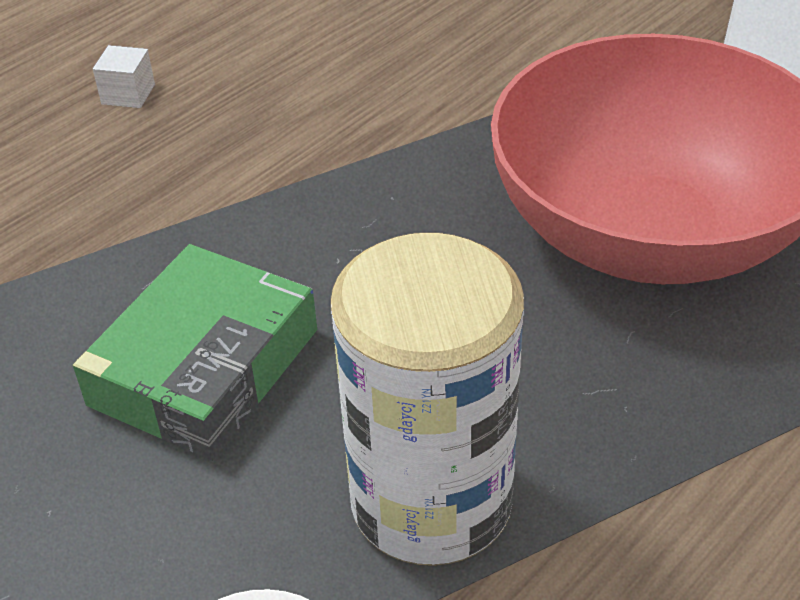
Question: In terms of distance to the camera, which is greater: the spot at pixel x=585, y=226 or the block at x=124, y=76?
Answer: the block at x=124, y=76

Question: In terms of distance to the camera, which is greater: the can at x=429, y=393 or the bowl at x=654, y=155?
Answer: the bowl

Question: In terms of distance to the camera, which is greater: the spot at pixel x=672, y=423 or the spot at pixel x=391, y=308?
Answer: the spot at pixel x=672, y=423

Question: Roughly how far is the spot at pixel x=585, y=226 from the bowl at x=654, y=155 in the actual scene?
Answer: 13.6 cm

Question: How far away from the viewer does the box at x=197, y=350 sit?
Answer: 52.5 cm

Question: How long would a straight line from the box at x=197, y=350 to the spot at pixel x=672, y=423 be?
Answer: 20.8 cm

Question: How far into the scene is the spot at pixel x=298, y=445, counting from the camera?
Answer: 52.3 cm

